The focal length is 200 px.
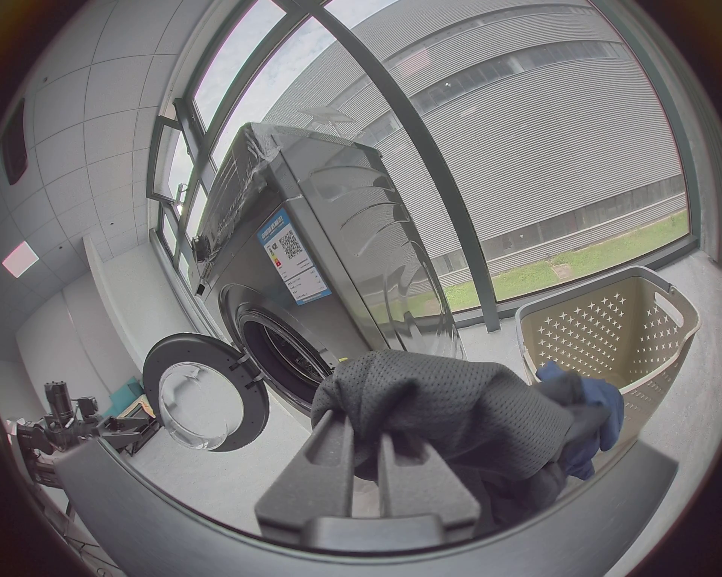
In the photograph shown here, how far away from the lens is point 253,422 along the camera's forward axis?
514 millimetres

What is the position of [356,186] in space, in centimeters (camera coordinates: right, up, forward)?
(-0.8, 17.3, 30.9)

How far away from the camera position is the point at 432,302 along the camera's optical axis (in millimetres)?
438

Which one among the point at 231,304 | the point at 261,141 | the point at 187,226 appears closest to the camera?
the point at 261,141

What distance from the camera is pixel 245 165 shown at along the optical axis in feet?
0.584

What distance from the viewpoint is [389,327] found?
10.70 inches

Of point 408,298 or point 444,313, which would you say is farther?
point 444,313

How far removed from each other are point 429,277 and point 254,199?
0.404 meters

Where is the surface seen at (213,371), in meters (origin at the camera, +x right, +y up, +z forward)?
(-0.445, -0.252, 0.473)

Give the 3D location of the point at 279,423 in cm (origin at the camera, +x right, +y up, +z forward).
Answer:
(-44.6, -74.4, 88.4)

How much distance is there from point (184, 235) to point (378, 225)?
319.7 cm

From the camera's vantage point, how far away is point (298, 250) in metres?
0.209

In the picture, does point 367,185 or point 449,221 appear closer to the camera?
point 367,185

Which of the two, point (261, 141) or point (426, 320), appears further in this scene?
point (426, 320)

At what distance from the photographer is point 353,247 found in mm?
255

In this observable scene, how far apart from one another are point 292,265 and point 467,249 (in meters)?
0.695

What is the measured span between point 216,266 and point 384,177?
1.378ft

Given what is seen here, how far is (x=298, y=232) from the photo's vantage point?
7.81 inches

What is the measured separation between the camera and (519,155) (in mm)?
552

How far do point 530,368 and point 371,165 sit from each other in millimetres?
504

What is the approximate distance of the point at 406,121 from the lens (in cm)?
56.5

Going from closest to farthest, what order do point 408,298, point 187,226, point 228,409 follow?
point 408,298, point 228,409, point 187,226

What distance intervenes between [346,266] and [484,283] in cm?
71.5
